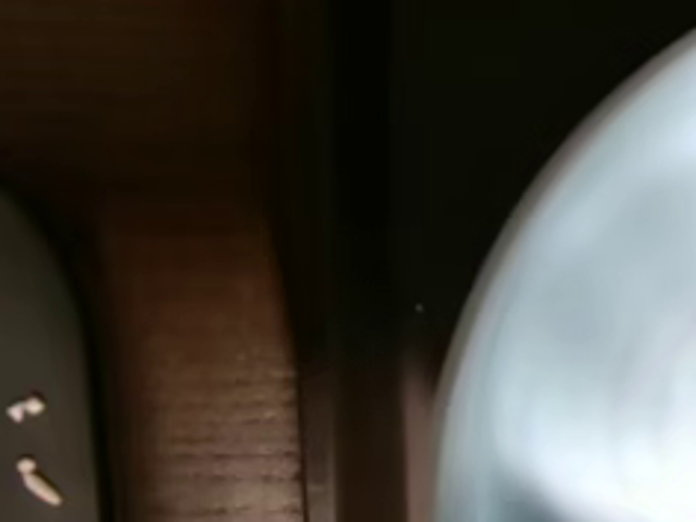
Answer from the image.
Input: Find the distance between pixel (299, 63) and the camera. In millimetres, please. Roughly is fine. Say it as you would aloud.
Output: One hundred thirty-eight millimetres.
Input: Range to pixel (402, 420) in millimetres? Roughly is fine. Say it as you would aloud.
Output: One hundred forty-five millimetres.
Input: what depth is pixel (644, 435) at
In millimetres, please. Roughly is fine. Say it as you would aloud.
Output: One hundred thirty-six millimetres.
